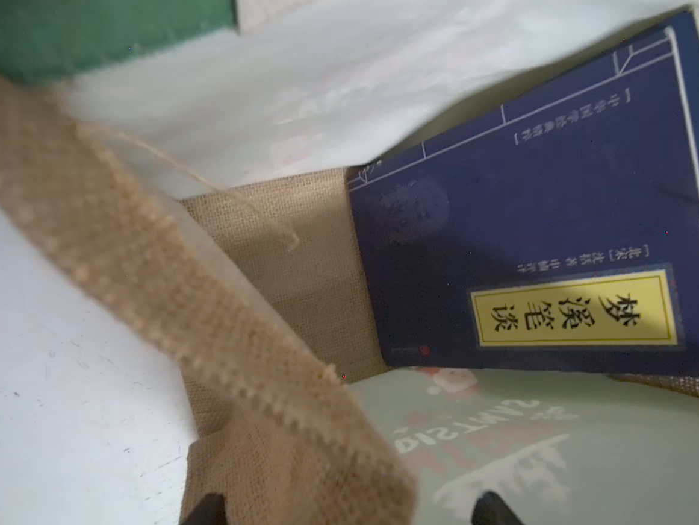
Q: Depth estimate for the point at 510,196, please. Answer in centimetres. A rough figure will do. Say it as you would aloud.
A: Twenty-one centimetres.
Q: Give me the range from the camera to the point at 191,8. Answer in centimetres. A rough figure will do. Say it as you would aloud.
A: Seven centimetres.
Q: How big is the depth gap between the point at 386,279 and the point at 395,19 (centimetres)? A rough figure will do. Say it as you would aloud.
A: Seventeen centimetres.
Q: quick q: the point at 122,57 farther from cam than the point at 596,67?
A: No.
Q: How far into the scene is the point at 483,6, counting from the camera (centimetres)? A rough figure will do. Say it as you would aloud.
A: Twelve centimetres.
